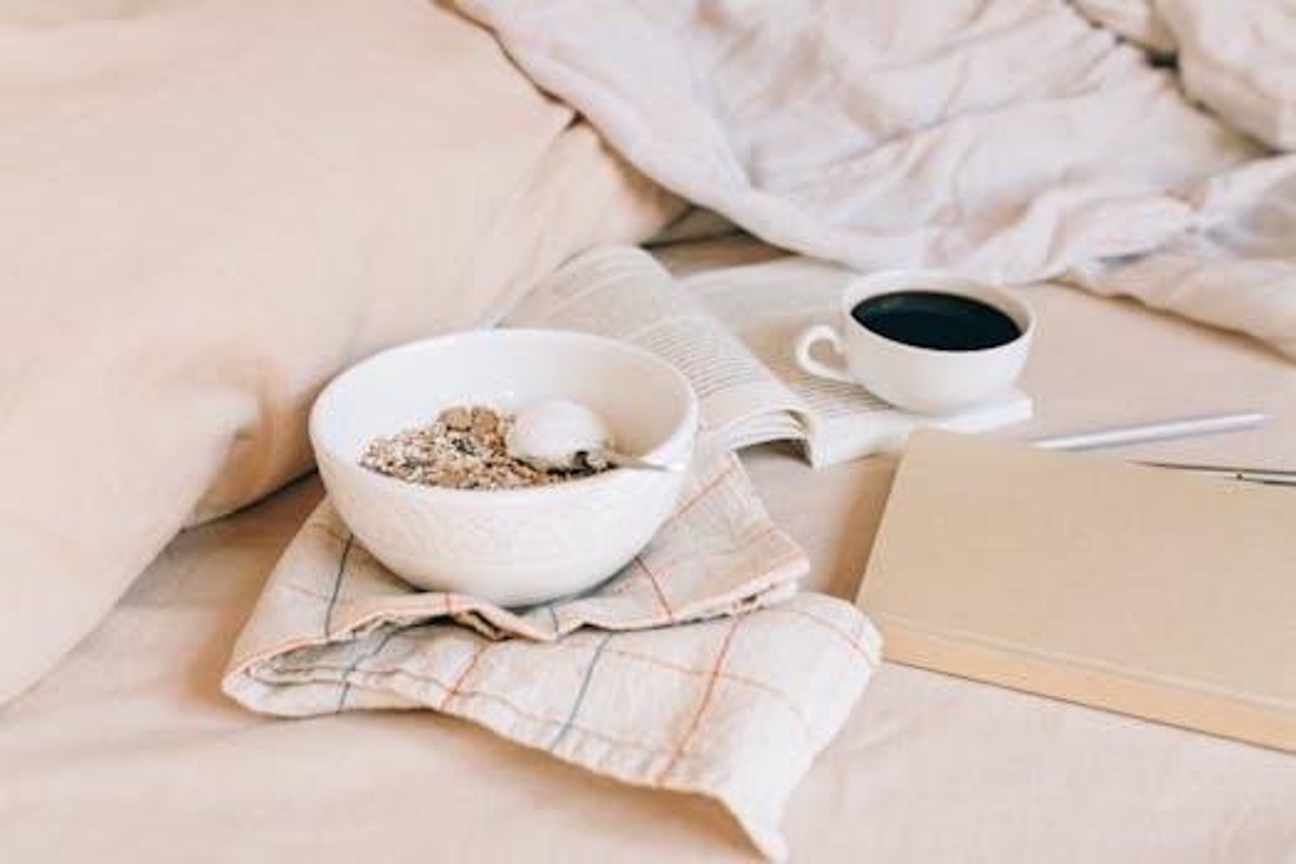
the white ceramic bowl width: 136 millimeters
nearer item, the white ceramic bowl vs the open book: the white ceramic bowl
true length of the white coffee cup: 107 millimeters
